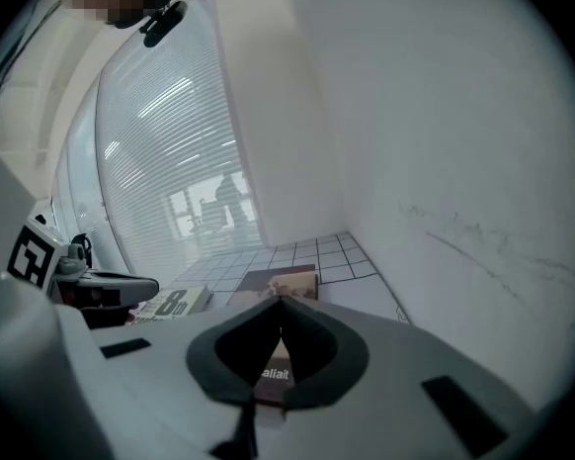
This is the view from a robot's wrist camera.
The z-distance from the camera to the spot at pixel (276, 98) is 36.6 cm.
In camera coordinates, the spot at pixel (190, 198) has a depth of 51.8 cm.
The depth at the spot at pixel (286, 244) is 50.3 cm.
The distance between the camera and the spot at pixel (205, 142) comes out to 44.4 cm.
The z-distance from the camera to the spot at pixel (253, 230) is 52.6 cm.
